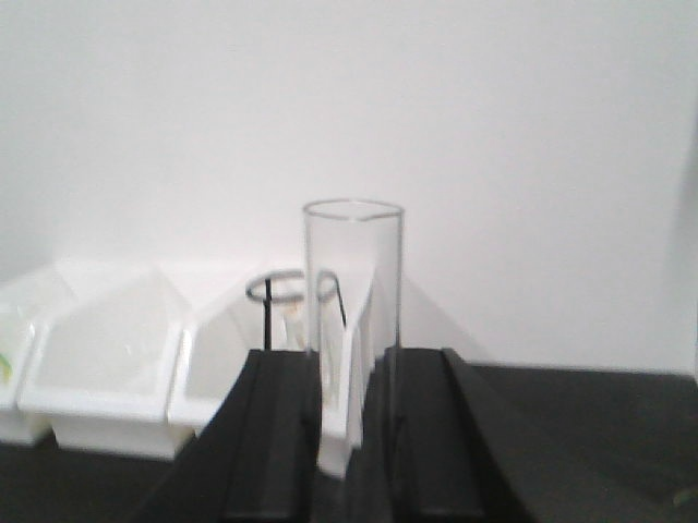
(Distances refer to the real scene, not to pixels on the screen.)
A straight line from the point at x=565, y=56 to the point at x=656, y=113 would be 4.0 in long.
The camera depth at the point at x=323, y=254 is 4.7 in.
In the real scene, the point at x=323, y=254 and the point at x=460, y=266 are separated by 19.6 in, point to point.
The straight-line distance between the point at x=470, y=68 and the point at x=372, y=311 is 19.5 in.
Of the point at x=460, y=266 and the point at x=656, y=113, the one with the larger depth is the point at x=460, y=266.
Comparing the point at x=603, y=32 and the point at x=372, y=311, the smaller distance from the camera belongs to the point at x=372, y=311.
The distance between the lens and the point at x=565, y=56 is 20.7 in.
